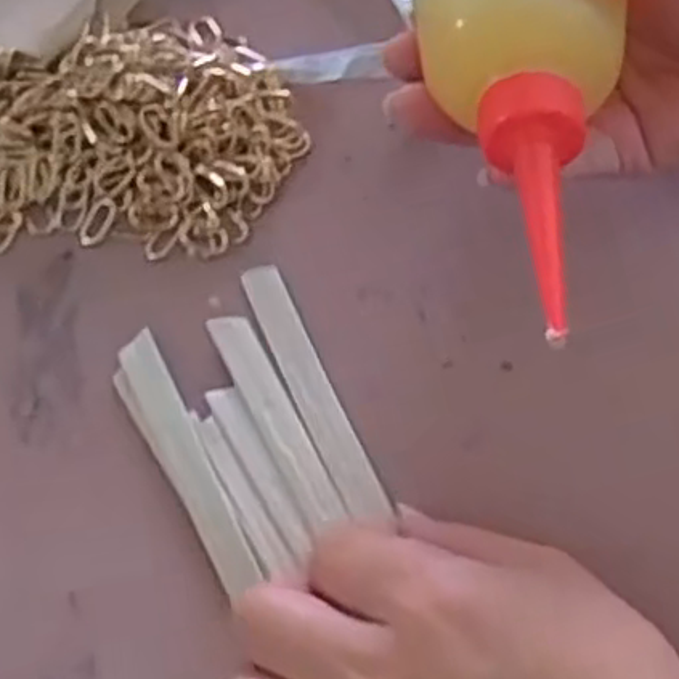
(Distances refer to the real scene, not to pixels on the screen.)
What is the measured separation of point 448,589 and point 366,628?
24 millimetres

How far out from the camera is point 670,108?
306 mm

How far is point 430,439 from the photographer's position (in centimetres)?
33.3

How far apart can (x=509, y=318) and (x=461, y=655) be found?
0.131m

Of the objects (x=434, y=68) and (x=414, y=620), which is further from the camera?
(x=434, y=68)

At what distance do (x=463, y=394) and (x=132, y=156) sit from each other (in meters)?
0.149

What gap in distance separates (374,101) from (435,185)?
42 mm

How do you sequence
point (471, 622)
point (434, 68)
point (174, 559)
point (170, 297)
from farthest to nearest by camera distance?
point (170, 297), point (174, 559), point (434, 68), point (471, 622)

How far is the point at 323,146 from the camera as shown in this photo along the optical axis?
37.4 centimetres

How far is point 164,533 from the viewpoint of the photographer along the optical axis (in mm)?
331

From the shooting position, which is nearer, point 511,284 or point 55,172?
point 511,284

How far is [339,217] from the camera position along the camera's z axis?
0.363m

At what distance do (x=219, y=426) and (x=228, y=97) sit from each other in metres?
0.123

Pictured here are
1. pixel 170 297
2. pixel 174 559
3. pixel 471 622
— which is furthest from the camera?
pixel 170 297

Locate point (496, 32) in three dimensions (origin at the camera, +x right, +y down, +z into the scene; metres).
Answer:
(0.044, -0.086, 0.274)

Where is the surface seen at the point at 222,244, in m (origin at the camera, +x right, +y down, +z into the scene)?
(-0.041, -0.034, 0.365)

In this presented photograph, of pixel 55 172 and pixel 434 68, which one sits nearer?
pixel 434 68

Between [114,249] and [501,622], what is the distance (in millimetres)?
202

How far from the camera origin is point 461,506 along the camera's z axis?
32.6 centimetres

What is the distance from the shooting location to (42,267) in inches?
14.66

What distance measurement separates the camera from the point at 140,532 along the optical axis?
333mm

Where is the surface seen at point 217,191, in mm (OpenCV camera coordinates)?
(-43, -54, 369)

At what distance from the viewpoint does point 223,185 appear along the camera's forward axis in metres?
0.368
